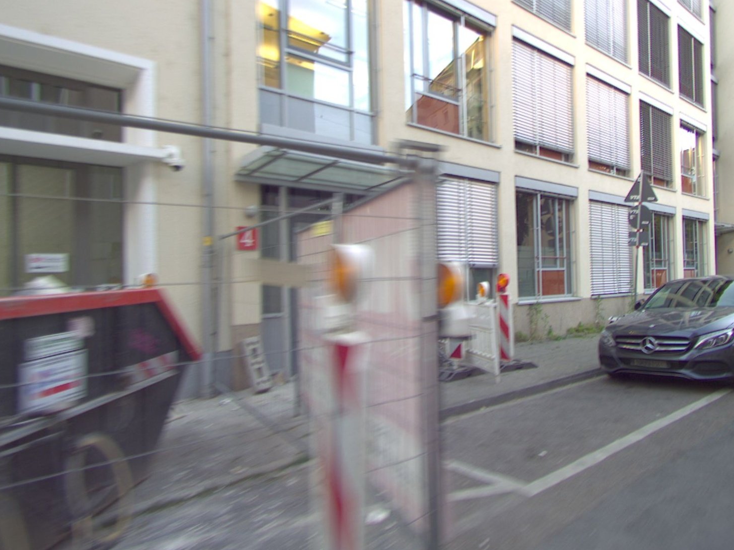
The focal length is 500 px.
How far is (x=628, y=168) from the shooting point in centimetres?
1407

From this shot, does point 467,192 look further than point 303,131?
Yes

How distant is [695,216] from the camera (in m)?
17.0

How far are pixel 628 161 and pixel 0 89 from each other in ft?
51.0

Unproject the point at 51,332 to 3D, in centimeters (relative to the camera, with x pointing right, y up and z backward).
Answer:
(-185, -33, -305)

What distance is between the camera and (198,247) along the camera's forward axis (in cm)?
650

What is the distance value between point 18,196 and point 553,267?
10.2 metres

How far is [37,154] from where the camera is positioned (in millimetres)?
5876

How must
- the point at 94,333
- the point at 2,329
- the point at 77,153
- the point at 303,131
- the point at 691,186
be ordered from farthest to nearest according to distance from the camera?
the point at 691,186, the point at 77,153, the point at 94,333, the point at 2,329, the point at 303,131

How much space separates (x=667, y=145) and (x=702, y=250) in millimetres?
4218

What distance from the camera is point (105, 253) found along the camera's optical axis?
20.7ft

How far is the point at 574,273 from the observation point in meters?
12.1

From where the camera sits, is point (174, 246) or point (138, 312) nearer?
point (138, 312)

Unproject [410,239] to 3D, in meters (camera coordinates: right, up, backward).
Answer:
(0.76, 0.59, -8.58)

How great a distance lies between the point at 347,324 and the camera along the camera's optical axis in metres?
7.89

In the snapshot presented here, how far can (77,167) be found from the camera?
241 inches

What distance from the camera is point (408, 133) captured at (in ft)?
7.09

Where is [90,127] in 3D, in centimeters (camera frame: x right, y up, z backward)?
(-337, 173, -625)

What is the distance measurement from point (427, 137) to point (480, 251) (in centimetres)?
798

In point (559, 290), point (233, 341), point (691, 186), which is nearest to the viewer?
point (233, 341)

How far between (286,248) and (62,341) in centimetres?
213

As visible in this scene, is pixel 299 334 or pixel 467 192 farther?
pixel 467 192

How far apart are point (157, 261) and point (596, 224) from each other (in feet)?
35.3
